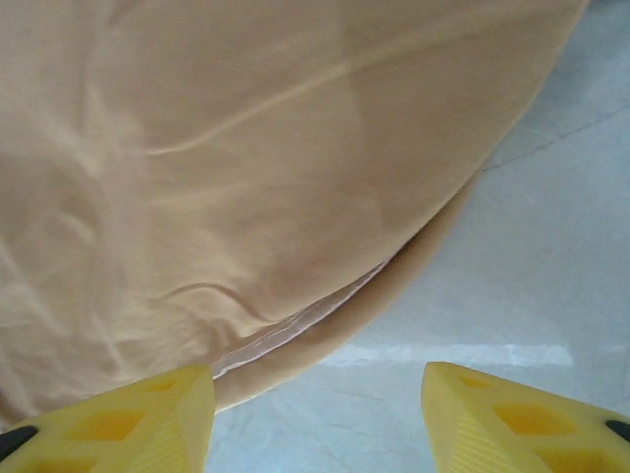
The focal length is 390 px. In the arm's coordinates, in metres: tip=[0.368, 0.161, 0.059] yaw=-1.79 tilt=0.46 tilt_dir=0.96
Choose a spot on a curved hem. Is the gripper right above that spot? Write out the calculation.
Curved hem: at (325, 315)
Spot straight below the gripper: (369, 308)
Gap right in the picture: about -0.016 m
Gap up in the picture: about -0.006 m
Picture right, in the arm's axes = (cos(yaw), sin(yaw)) = (cos(-1.79), sin(-1.79)) = (-0.217, -0.976)
Picture up, in the arm's axes = (-sin(yaw), cos(yaw)) = (0.976, -0.217)
Move = gap right * picture right + gap up * picture up = -0.016 * (-0.217, -0.976) + (-0.006) * (0.976, -0.217) = (-0.002, 0.017) m
Goal = tip + move = (0.368, 0.161) + (-0.002, 0.017) = (0.366, 0.178) m
Distance to move = sqrt((-0.002)^2 + 0.017^2) = 0.017 m
Lined up (within 0.02 m)? 0.017 < 0.02, so yes
